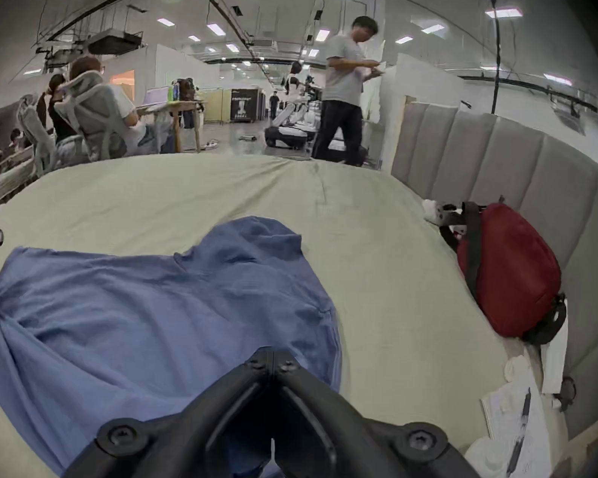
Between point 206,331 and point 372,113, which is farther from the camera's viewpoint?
point 372,113

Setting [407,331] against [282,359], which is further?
[407,331]

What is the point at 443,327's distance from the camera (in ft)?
0.788

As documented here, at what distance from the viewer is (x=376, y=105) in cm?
281.9

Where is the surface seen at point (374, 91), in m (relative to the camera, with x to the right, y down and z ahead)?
(1.217, -2.304, 2.762)

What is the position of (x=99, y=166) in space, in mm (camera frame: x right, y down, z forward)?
(-798, -323, 587)

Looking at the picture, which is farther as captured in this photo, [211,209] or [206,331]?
[211,209]

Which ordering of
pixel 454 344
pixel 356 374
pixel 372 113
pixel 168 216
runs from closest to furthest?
pixel 356 374 → pixel 454 344 → pixel 168 216 → pixel 372 113

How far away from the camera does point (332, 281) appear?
27.9 cm

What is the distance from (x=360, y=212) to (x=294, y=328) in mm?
347

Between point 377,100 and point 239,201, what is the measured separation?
3.437 meters

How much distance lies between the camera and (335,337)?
0.654ft

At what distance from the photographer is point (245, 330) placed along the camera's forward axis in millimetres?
194

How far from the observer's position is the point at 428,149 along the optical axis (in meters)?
0.627

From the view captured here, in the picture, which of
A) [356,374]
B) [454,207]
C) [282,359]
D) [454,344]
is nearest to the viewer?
[282,359]

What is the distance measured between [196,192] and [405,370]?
493 mm

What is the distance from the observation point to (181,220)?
337mm

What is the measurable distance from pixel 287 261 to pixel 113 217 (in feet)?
1.170

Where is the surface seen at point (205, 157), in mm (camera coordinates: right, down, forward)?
(-330, -301, 693)

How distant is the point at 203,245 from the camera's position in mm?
267

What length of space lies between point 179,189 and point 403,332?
20.17 inches

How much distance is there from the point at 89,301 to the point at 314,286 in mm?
284

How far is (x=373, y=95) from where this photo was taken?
2793mm
